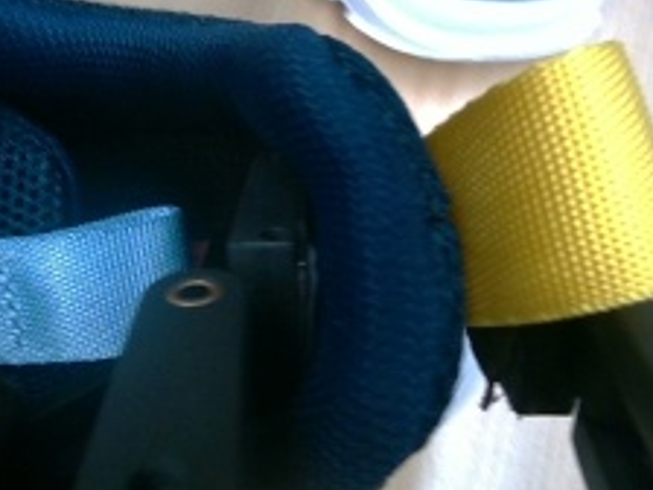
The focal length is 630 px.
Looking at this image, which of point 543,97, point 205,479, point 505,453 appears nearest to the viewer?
point 205,479

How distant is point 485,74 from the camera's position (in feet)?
0.544

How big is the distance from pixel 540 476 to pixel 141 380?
12.1 centimetres

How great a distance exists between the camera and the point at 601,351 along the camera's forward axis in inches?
2.86

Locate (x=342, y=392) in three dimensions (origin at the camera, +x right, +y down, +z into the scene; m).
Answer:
(0.002, 0.017, 0.076)

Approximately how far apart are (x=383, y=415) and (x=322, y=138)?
0.115 feet

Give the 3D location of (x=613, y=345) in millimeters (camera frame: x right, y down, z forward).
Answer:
(32, 11, 70)

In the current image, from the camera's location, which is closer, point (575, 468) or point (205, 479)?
point (205, 479)

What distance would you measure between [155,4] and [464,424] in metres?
0.133

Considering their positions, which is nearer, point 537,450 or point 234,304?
point 234,304

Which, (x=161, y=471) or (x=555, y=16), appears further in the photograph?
(x=555, y=16)

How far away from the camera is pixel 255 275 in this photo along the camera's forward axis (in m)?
0.081

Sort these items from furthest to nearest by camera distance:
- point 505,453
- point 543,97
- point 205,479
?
point 505,453, point 543,97, point 205,479

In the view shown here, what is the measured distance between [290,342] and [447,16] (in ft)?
0.347

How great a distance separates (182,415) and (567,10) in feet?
0.464

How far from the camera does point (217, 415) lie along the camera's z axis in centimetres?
5.9

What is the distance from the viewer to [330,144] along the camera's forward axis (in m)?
0.081

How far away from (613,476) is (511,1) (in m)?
0.116

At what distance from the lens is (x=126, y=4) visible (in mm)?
163

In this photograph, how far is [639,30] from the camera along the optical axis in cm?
17.0

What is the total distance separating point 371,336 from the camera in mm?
75

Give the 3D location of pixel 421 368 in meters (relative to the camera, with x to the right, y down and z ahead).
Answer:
(0.011, 0.014, 0.074)

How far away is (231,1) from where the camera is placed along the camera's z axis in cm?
16.5
